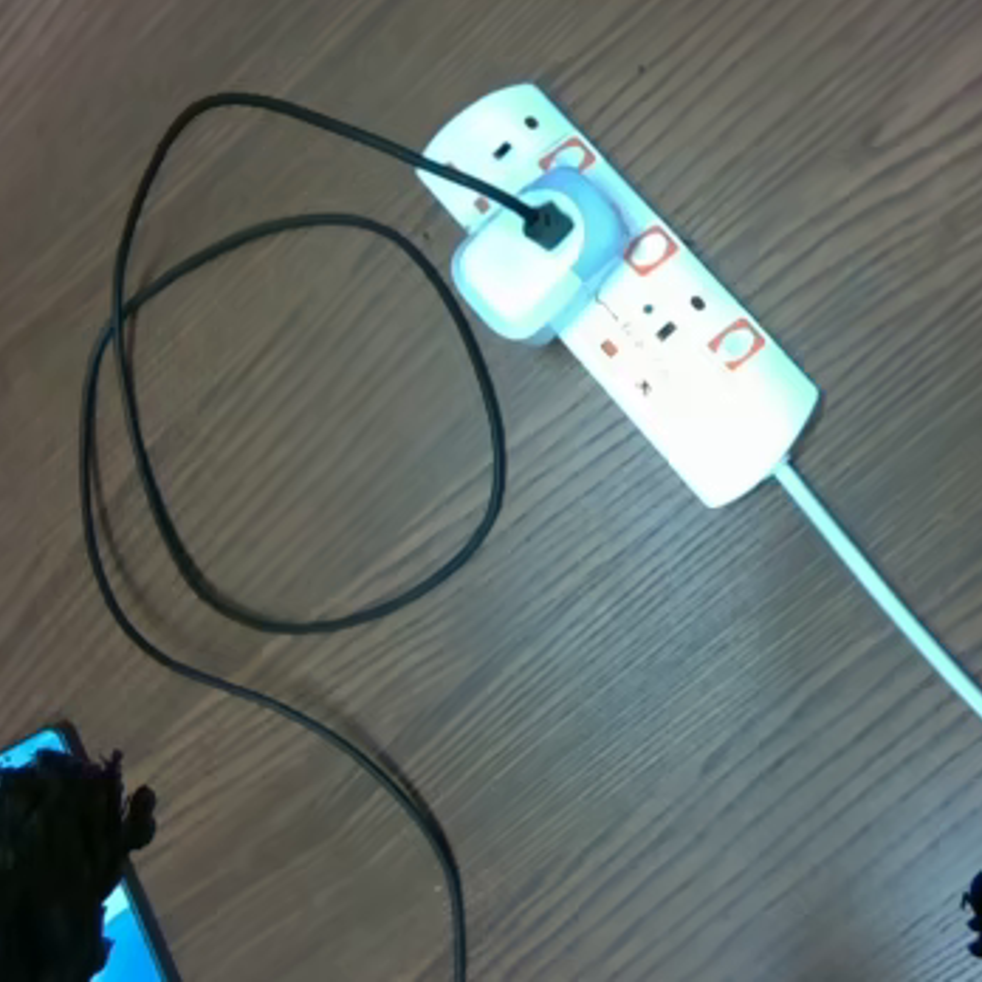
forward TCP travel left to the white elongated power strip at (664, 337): 30 centimetres
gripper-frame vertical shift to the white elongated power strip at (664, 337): down 4 centimetres
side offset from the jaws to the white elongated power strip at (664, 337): right 4 centimetres
